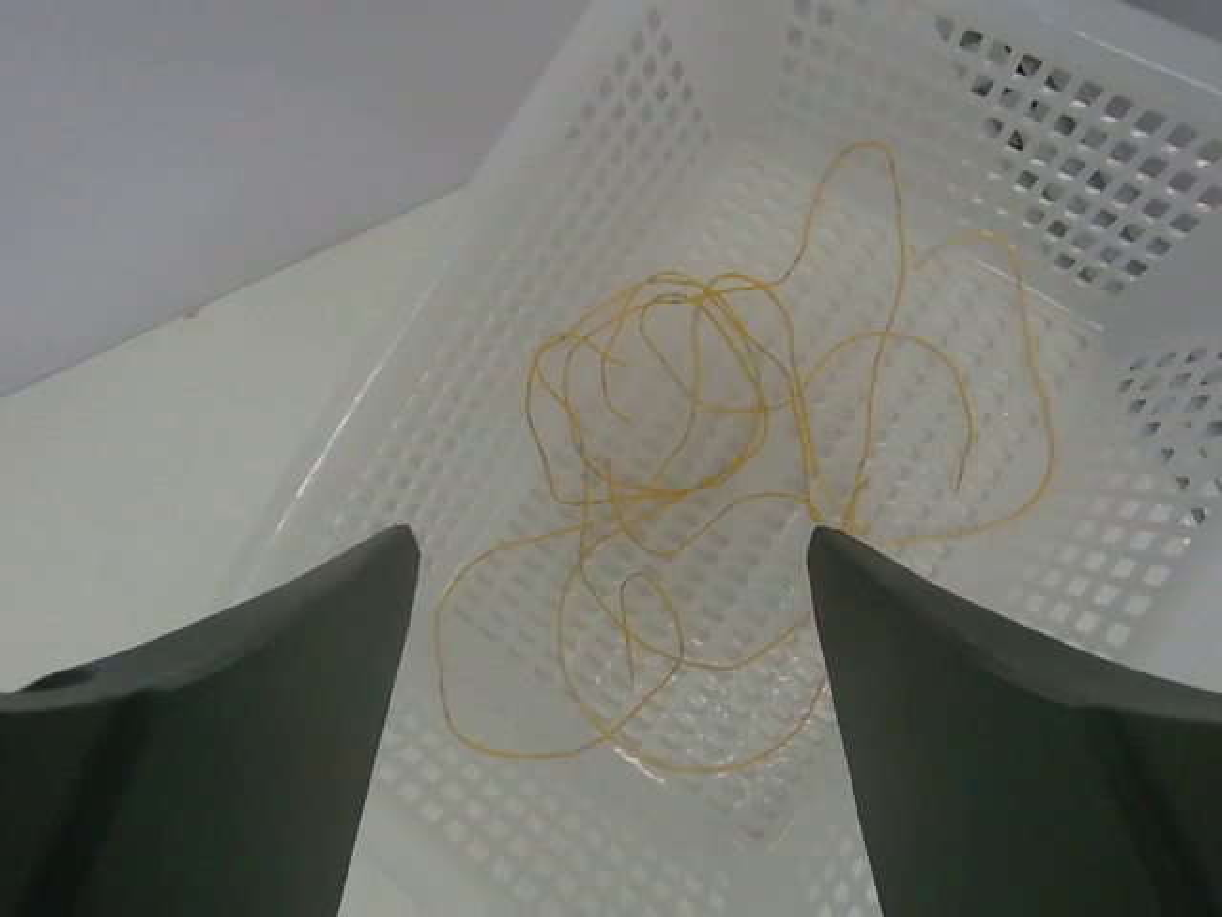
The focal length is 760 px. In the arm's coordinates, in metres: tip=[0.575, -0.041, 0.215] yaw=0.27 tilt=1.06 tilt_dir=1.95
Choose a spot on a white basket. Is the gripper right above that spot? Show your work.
White basket: pixel (673, 144)
Going straight down, the gripper lands at: (713, 568)
Gap right in the picture: about -0.011 m
Gap up in the picture: about 0.199 m
Picture right, in the arm's axes = (cos(yaw), sin(yaw)) = (cos(0.27), sin(0.27)) = (0.964, 0.267)
Picture up, in the arm's axes = (-sin(yaw), cos(yaw)) = (-0.267, 0.964)
Move = gap right * picture right + gap up * picture up = -0.011 * (0.964, 0.267) + 0.199 * (-0.267, 0.964) = (-0.064, 0.189) m
Goal = tip + move = (0.575, -0.041) + (-0.064, 0.189) = (0.511, 0.148) m
Distance to move = sqrt((-0.064)^2 + 0.189^2) = 0.200 m
Lined up (within 0.02 m)? 0.200 >= 0.02, so no
